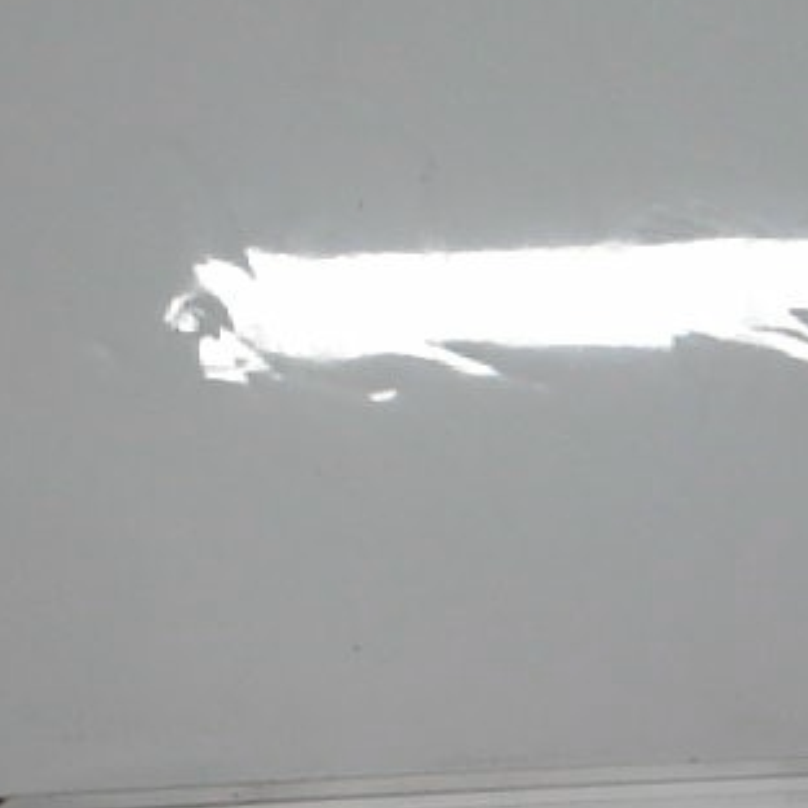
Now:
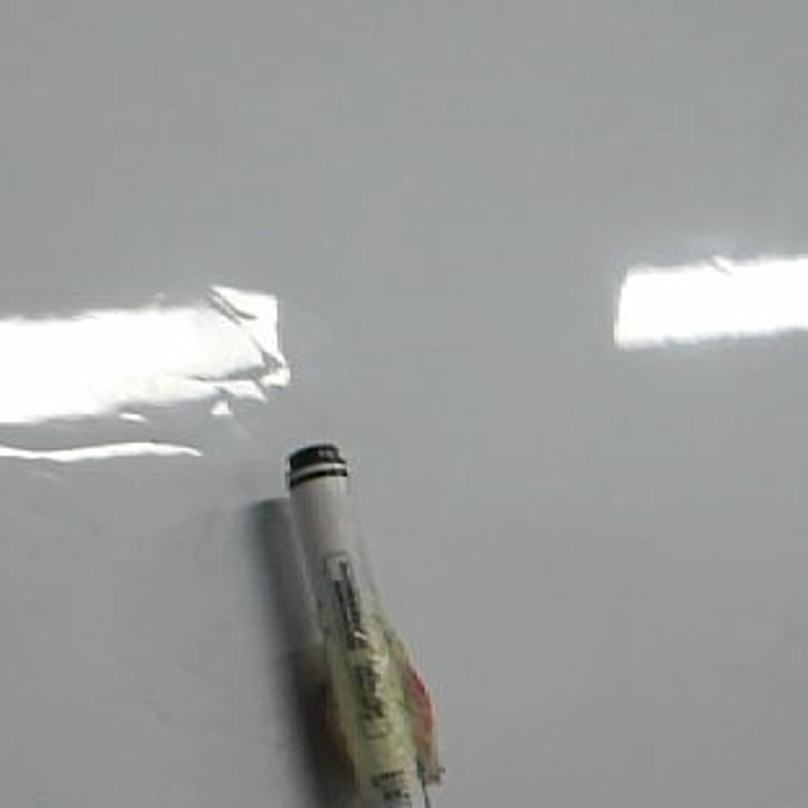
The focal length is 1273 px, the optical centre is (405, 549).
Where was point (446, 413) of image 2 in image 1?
out of view
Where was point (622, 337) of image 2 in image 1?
out of view
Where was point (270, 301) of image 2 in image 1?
out of view
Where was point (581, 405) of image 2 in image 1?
out of view
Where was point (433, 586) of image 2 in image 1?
out of view
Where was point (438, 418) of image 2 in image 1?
out of view
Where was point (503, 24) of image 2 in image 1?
out of view
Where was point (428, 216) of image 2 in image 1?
out of view
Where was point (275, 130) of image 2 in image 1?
out of view
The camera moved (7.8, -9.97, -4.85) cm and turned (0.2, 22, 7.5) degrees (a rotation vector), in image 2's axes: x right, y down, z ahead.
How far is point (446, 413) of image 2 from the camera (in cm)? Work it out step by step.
In image 1: out of view, so can't triangulate
Estimated depth ≈ 36.9 cm
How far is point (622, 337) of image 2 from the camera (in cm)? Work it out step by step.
In image 1: out of view, so can't triangulate
Estimated depth ≈ 41.8 cm
